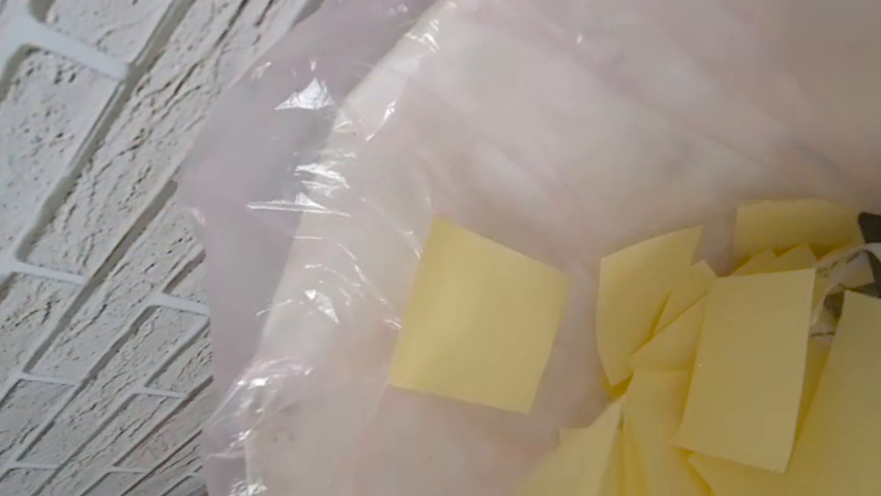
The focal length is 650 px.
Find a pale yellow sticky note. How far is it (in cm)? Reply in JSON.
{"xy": [753, 335], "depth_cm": 28.0}
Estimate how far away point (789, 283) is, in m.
0.28
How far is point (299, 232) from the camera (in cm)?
19.6
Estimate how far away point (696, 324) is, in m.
0.30
